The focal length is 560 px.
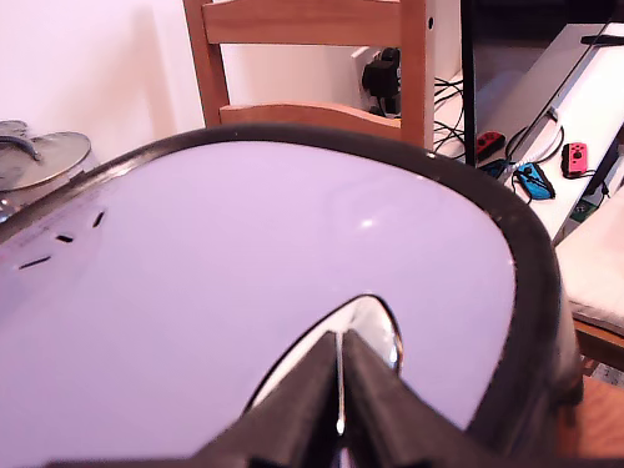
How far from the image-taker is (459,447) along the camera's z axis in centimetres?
8.2

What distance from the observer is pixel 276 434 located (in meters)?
0.087

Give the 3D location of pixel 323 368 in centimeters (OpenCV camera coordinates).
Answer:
(0.2, 2.6, 11.0)

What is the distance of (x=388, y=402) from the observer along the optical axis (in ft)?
0.314

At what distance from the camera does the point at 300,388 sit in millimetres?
102

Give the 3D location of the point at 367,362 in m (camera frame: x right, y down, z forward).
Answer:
(0.011, 0.025, 0.113)

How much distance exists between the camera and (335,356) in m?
0.117

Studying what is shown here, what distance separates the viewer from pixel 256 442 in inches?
3.34

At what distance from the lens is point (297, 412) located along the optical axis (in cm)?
9.3

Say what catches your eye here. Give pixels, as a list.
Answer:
- metal button (368, 325)

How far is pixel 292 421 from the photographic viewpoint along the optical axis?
0.297 ft
